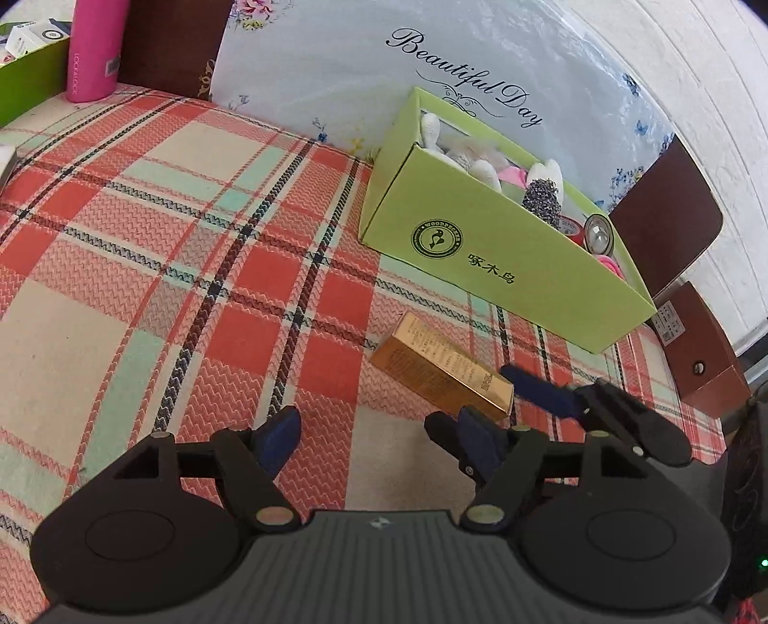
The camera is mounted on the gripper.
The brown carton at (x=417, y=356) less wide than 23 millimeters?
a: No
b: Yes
a
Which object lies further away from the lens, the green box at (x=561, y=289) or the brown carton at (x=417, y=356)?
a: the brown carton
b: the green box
b
